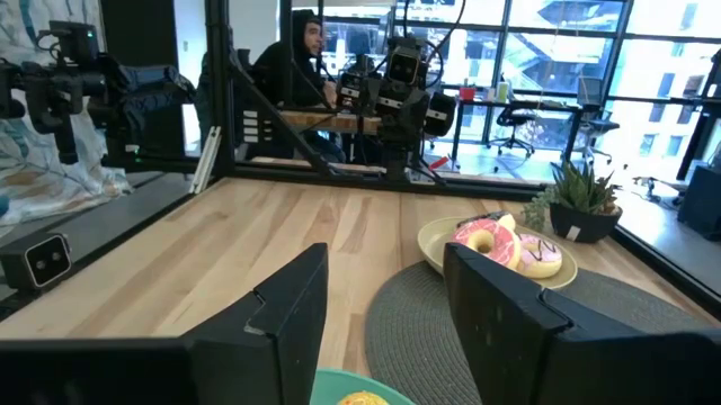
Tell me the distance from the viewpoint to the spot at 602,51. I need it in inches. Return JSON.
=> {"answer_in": 154.5}
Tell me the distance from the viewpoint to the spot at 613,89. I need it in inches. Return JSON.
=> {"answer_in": 155.3}
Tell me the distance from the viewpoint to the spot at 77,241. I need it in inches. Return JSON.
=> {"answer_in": 18.5}
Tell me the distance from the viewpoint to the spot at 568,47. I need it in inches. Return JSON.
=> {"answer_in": 157.2}
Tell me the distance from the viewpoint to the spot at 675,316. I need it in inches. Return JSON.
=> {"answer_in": 15.7}
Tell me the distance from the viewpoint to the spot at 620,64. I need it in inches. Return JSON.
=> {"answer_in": 153.1}
